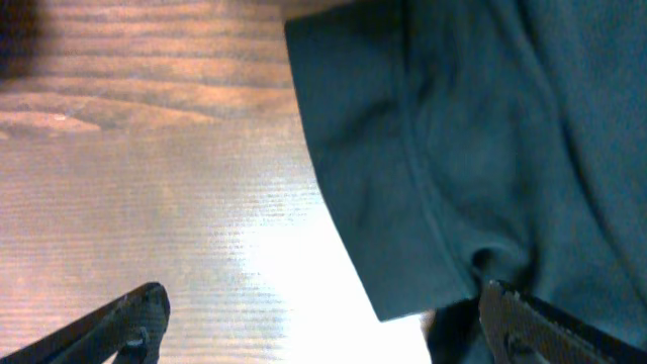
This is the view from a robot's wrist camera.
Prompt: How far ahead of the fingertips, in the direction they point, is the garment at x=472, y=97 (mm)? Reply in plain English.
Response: The fingertips would draw even with the garment at x=472, y=97 after a forward move of 133 mm.

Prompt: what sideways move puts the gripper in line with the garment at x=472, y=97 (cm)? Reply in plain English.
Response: Taken left-right from the claw, the garment at x=472, y=97 is located 9.1 cm right.

